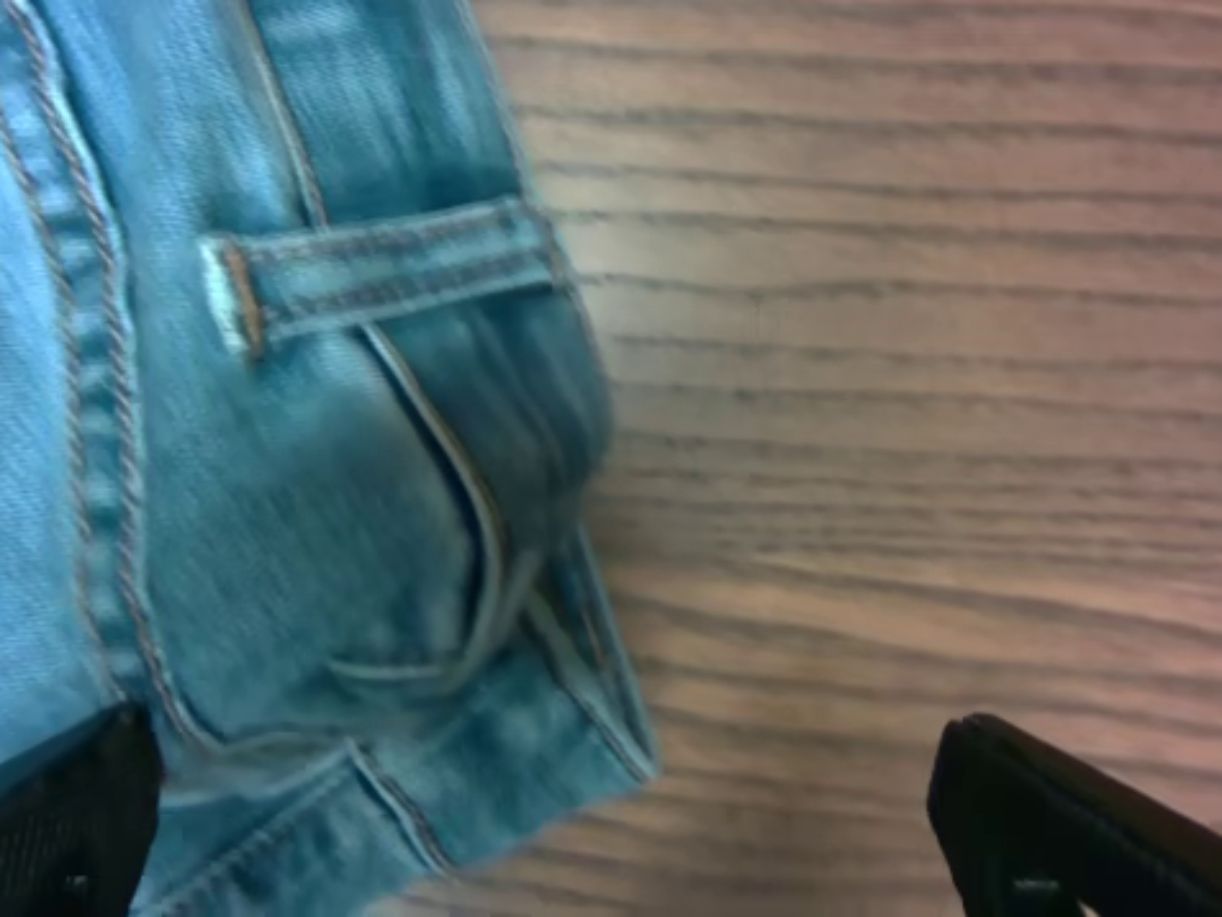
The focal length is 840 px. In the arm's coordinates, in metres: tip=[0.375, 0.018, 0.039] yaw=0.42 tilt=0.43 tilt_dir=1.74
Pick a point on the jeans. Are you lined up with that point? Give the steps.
Jeans: pixel (173, 401)
Spot straight below the gripper: (513, 650)
Offset right in the image ≈ -0.056 m
Offset up in the image ≈ 0.043 m
Image right, in the arm's axes = (cos(yaw), sin(yaw)) = (cos(0.42), sin(0.42)) = (0.913, 0.408)
Image up, in the arm's axes = (-sin(yaw), cos(yaw)) = (-0.408, 0.913)
Move = offset right · image right + offset up · image up = -0.056 · (0.913, 0.408) + 0.043 · (-0.408, 0.913) = (-0.069, 0.016) m
Target = tip + move = (0.375, 0.018) + (-0.069, 0.016) = (0.306, 0.034) m
Length of the move = √((-0.069)² + 0.016²) = 0.071 m
Lined up (within 0.02 m)? 0.071 ≥ 0.02, so no
